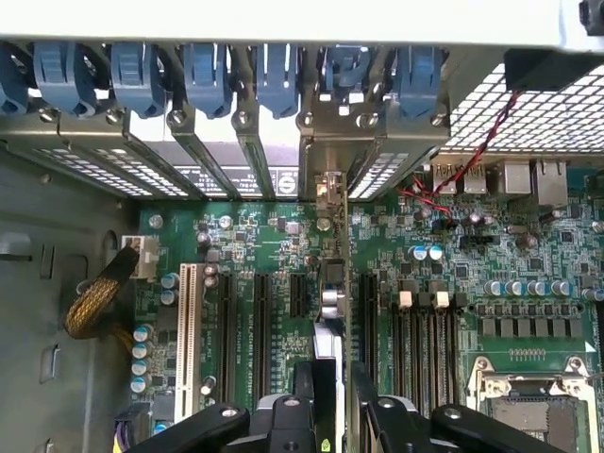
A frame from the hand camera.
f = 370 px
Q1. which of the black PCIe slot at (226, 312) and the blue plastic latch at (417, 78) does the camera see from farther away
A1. The black PCIe slot

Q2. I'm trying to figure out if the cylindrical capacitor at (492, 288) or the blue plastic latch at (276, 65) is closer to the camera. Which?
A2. The blue plastic latch

